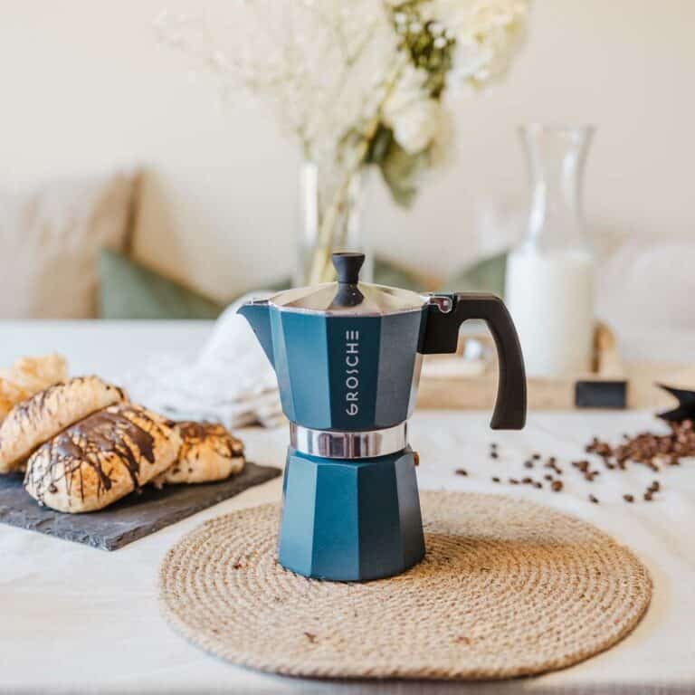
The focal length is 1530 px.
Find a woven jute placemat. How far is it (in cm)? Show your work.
Pixel: (421, 612)
Endpoints: (160, 601), (649, 590)
Size in pixels = √((649 - 160)² + (601 - 590)²) = 489 px
Actual size ≈ 29.5 cm
Depth = focal length · actual size / size in pixels = 1530 · 29.5 / 489 = 92.3 cm
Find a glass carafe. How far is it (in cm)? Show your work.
Pixel: (555, 257)
Endpoints: (553, 375), (555, 127)
Size in pixels = √((555 - 553)² + (375 - 127)²) = 248 px
Actual size ≈ 23.9 cm
Depth = focal length · actual size / size in pixels = 1530 · 23.9 / 248 = 147.4 cm
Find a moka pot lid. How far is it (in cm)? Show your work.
Pixel: (347, 293)
Endpoints: (273, 295), (427, 299)
Size in pixels = √((427 - 273)² + (299 - 295)²) = 154 px
Actual size ≈ 9.5 cm
Depth = focal length · actual size / size in pixels = 1530 · 9.5 / 154 = 94.4 cm
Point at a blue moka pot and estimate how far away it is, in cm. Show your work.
Pixel: (364, 414)
Endpoints: (334, 579), (388, 289)
Size in pixels = √((388 - 334)² + (579 - 289)²) = 295 px
Actual size ≈ 18.4 cm
Depth = focal length · actual size / size in pixels = 1530 · 18.4 / 295 = 95.4 cm
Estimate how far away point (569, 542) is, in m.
1.014
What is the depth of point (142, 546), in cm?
101.3
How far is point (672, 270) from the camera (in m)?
2.140
